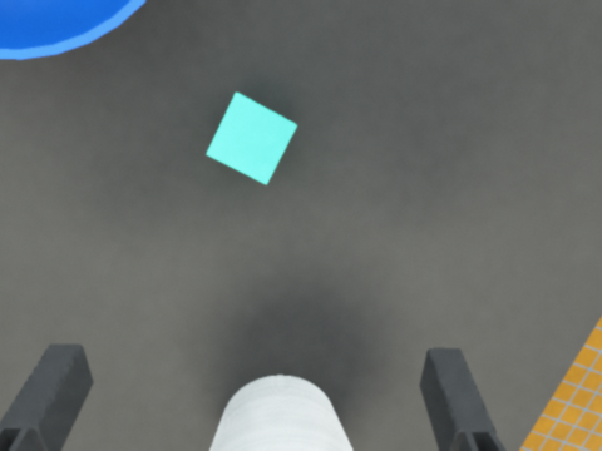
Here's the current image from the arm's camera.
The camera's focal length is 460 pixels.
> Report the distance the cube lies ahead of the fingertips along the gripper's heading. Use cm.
around 6.2 centimeters
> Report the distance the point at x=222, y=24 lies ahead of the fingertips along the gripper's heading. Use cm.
around 9.7 centimeters
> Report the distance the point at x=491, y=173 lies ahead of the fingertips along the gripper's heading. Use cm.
around 8.8 centimeters
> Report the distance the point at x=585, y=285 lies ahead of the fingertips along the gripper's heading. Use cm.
around 7.7 centimeters
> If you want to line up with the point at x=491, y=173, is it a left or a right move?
right
